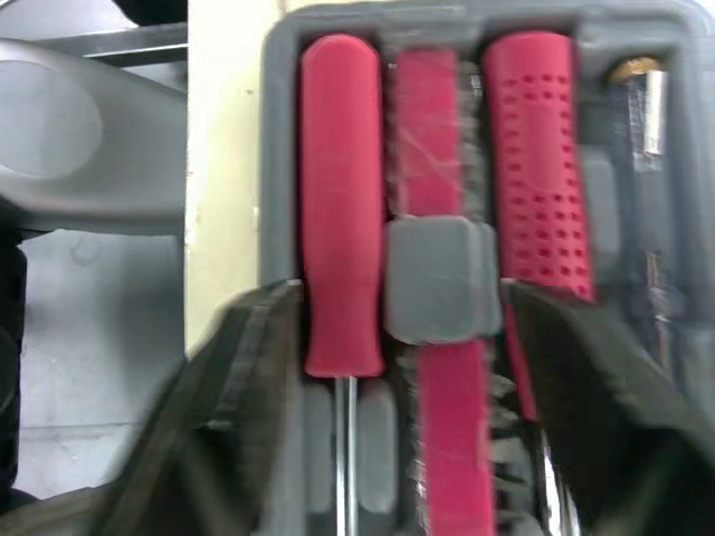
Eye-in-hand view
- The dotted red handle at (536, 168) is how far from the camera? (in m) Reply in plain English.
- From the viewpoint of this photo, the dotted red handle at (536, 168) is 0.111 m away.
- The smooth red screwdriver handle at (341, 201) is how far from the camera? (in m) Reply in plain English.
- From the viewpoint of this photo, the smooth red screwdriver handle at (341, 201) is 0.112 m away.
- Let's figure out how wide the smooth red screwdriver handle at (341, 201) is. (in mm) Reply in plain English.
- To fit around the smooth red screwdriver handle at (341, 201), the fingers should spread 22 mm.
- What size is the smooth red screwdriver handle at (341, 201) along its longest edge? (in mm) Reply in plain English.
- The real-world length of the smooth red screwdriver handle at (341, 201) comes to approximately 87 mm.
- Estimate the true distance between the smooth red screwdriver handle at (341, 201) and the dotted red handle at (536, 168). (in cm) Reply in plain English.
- The estimated distance from the dotted red handle at (536, 168) to the smooth red screwdriver handle at (341, 201) is 5.0 cm.
